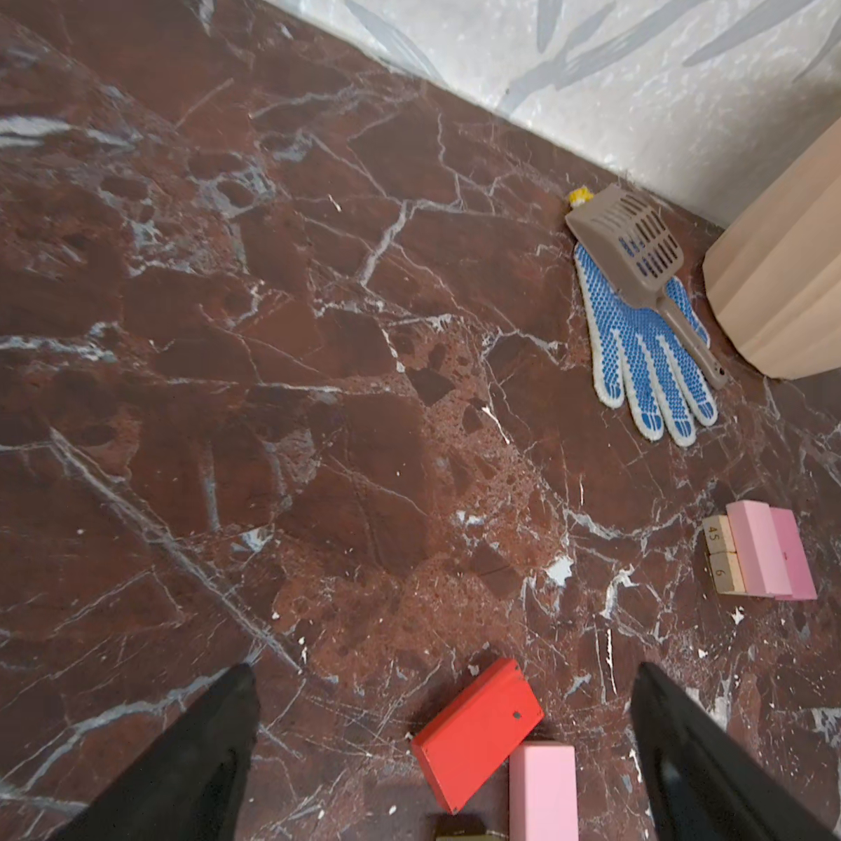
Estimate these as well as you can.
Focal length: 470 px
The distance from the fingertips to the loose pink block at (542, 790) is 6.8 inches.
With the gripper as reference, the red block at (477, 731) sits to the right.
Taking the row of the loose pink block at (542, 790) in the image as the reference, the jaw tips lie above it.
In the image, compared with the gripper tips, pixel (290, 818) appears lower.
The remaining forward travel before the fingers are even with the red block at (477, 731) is 2.8 inches.
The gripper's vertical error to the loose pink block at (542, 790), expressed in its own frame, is 6.1 inches down.
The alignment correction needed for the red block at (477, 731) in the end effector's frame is 0.7 inches right and 5.0 inches down.
